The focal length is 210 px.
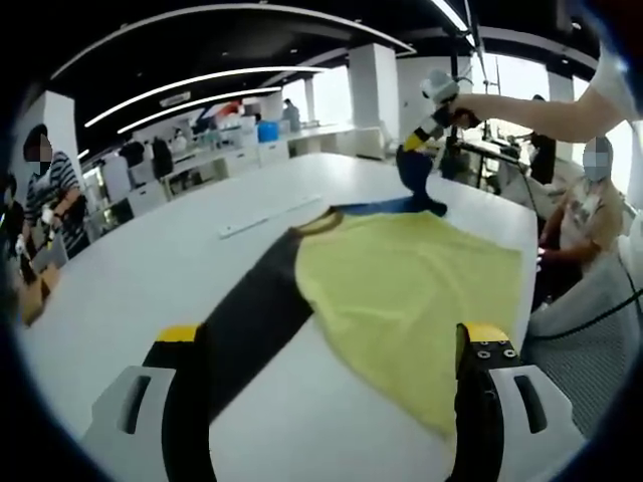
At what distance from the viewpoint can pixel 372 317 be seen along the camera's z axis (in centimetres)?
25.5

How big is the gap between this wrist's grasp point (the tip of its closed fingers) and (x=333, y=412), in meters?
0.129

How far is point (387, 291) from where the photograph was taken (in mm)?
288

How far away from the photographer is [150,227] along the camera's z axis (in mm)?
558

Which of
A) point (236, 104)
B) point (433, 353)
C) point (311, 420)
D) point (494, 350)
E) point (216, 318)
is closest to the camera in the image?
point (494, 350)

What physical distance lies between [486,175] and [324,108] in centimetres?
460.5

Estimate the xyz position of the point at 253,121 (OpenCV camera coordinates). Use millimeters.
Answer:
(-888, -1341, 2082)

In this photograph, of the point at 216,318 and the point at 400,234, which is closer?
the point at 216,318

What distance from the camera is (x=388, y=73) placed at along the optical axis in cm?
319.8

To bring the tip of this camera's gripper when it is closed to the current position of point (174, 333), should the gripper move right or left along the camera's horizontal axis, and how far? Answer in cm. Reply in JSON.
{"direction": "left", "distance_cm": 8.1}

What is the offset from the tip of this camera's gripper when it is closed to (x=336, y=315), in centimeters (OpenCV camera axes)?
(0.9, 5.1, 13.8)

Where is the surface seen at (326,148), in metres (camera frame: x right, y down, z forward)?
(-0.070, -1.327, 2.982)

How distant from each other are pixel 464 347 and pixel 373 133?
11.496ft

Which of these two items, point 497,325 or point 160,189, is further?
point 160,189

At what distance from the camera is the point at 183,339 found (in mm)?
80

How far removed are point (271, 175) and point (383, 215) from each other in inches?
22.94

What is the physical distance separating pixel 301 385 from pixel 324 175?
71.5 cm

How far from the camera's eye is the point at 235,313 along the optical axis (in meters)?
0.267

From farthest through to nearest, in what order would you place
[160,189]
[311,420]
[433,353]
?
1. [160,189]
2. [433,353]
3. [311,420]

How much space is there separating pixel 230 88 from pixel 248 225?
6.599 meters

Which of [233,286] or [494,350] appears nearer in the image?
[494,350]

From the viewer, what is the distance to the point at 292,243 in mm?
408

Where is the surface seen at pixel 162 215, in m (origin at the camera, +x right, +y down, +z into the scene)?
(-0.659, -0.086, 0.639)

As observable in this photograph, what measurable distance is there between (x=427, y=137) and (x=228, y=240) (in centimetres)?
47.3

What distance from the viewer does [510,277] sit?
0.265 metres

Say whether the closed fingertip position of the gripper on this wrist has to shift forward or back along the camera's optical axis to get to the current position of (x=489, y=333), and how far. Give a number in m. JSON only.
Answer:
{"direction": "back", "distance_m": 0.042}

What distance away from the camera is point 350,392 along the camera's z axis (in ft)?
0.585
